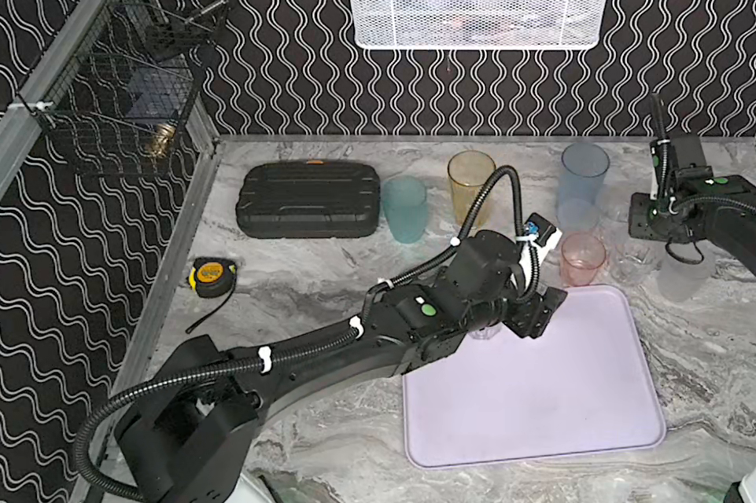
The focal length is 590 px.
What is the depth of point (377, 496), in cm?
80.9
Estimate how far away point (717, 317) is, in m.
0.974
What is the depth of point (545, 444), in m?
0.839
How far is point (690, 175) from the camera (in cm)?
74.6
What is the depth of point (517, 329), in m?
0.733
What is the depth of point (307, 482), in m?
0.818
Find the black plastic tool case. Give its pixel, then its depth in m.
(278, 200), 1.040 m
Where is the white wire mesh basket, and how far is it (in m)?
(500, 9), 0.622 m
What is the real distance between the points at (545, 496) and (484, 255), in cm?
40.9
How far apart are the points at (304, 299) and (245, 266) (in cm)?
13.3
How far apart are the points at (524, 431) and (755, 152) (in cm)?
77.8
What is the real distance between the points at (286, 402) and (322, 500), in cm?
40.7
